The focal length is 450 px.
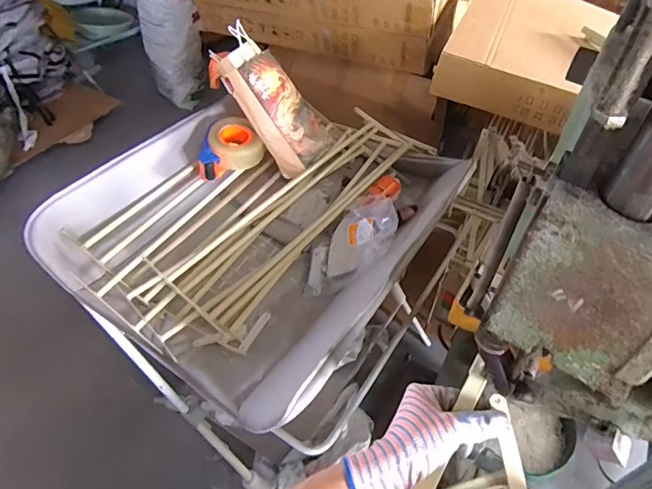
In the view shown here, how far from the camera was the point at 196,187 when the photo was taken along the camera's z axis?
3.463ft

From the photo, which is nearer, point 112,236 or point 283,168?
point 112,236

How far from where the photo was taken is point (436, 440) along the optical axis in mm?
385

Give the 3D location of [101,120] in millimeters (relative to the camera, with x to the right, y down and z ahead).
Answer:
(-1233, -700, 2537)

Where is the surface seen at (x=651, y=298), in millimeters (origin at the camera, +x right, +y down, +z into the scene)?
(168, 27, 221)

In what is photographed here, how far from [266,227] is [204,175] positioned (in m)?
0.19

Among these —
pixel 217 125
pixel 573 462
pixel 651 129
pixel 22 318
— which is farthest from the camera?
pixel 22 318

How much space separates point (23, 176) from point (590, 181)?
260.8 centimetres

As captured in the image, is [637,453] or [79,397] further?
[79,397]

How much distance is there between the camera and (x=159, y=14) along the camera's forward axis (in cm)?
229.1

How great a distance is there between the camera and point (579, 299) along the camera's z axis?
25.0 centimetres

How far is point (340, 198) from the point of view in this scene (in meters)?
1.06

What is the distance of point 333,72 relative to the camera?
1451 mm

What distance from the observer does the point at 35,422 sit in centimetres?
200.1

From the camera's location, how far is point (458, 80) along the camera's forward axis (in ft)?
3.39

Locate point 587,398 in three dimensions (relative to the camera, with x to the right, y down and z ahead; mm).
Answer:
(192, 112, 322)

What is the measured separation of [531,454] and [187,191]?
2.780ft

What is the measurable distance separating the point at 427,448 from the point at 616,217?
252mm

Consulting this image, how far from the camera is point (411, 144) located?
116.8 centimetres

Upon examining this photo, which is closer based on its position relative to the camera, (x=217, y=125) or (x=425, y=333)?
(x=217, y=125)

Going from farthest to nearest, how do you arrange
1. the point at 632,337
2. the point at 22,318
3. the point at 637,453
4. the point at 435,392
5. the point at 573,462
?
the point at 22,318
the point at 573,462
the point at 637,453
the point at 435,392
the point at 632,337

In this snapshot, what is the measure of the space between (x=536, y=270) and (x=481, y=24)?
3.654ft

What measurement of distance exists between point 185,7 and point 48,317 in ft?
5.21
